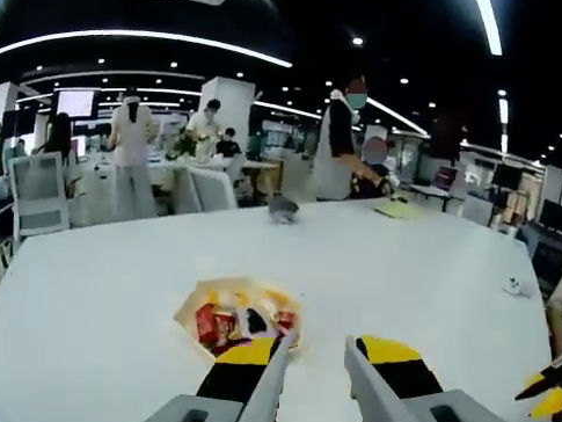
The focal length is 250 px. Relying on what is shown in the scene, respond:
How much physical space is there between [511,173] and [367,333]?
3.85 meters

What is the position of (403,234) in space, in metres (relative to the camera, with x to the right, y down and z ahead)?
(0.514, 0.097, 0.940)

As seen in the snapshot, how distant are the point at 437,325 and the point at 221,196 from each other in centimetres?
96.7

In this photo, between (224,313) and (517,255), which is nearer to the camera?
(224,313)

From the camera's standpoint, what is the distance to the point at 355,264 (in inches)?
24.99

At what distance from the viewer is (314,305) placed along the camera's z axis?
0.45 metres

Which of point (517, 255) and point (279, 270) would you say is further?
point (517, 255)

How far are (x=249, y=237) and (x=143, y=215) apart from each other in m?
1.79

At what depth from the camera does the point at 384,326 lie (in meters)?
0.39

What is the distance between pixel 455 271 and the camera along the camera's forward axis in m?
0.62

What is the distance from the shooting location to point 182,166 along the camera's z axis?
2544mm

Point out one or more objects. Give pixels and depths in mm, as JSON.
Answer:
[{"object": "white counter", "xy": [423, 275], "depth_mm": 591}, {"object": "shallow pale tray", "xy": [240, 312], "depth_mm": 351}]

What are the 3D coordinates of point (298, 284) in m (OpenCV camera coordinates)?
(0.036, 0.159, 0.516)

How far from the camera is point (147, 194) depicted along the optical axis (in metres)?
2.08

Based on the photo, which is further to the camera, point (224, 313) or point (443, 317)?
point (443, 317)

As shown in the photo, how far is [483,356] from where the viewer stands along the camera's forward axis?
0.885 feet

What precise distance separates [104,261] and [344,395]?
587mm

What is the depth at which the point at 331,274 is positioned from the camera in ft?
1.89
